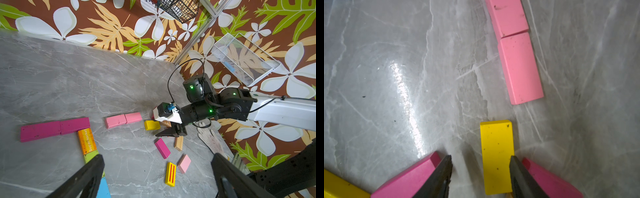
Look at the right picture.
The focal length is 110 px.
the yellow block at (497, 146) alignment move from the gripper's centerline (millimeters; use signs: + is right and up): +14, +6
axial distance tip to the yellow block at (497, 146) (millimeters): 11
